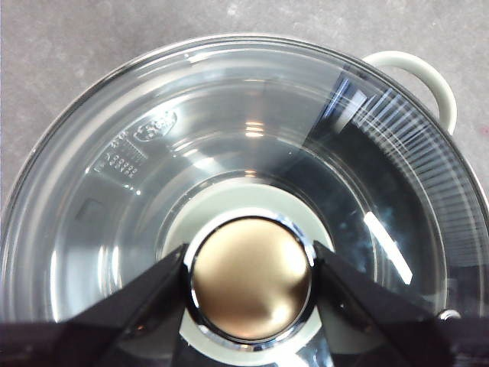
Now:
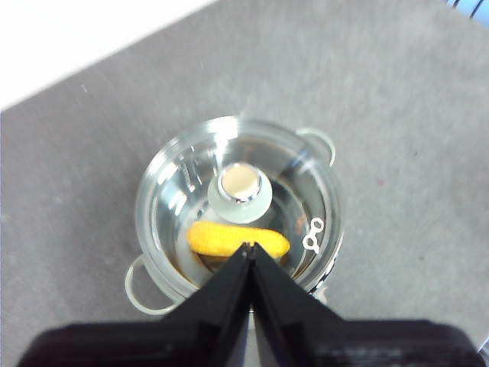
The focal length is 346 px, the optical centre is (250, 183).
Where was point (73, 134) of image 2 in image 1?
out of view
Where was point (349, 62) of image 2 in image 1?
out of view
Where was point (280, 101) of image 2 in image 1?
out of view
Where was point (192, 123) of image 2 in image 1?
[140, 33]
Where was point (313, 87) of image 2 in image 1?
out of view
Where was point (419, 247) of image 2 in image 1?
out of view
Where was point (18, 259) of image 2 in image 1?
out of view
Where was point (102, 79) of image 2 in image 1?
out of view
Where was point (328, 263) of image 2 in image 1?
out of view
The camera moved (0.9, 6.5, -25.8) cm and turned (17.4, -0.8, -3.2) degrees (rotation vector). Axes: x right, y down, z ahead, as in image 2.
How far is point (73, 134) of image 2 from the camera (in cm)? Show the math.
In image 1: out of view, so can't triangulate
Depth by eye ≈ 61.1 cm
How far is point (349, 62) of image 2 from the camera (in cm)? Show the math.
In image 1: out of view, so can't triangulate
Depth by eye ≈ 70.3 cm
